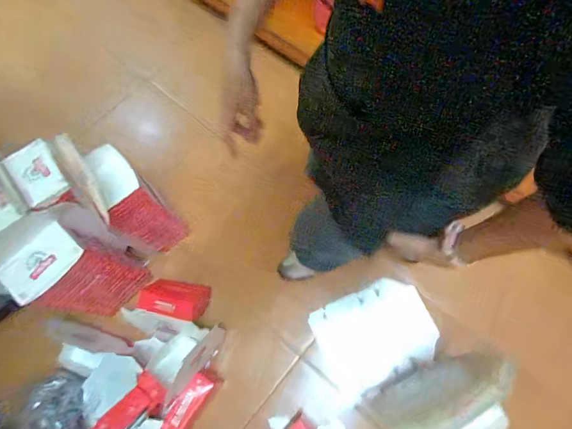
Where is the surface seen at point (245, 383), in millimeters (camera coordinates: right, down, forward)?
(-124, 524, 1112)

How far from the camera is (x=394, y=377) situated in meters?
1.071

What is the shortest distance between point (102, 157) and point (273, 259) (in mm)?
590

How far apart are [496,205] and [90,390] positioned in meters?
1.205

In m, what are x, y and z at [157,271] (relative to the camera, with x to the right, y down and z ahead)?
(-0.379, 0.169, 1.085)

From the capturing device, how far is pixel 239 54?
3.821 feet

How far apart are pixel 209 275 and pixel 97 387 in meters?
0.463

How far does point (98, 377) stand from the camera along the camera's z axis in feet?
3.658

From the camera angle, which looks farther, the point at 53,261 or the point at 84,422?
the point at 84,422

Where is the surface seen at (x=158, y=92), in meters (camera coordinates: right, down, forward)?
(-0.384, -0.370, 1.109)

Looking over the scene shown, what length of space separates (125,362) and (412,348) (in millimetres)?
907

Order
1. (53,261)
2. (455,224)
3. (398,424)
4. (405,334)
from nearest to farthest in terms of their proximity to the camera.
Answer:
(455,224) → (53,261) → (398,424) → (405,334)

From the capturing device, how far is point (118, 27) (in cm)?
101.5

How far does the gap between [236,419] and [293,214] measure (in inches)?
26.00

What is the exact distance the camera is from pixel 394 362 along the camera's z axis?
1.091 metres

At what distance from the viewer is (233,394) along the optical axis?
1097mm

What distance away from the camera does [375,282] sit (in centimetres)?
117.3

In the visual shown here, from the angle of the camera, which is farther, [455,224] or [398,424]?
[398,424]

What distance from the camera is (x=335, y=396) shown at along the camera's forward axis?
3.538 feet

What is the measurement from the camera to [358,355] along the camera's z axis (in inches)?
43.82

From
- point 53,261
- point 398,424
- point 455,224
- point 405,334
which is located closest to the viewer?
point 455,224

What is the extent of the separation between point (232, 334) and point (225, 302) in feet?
0.340
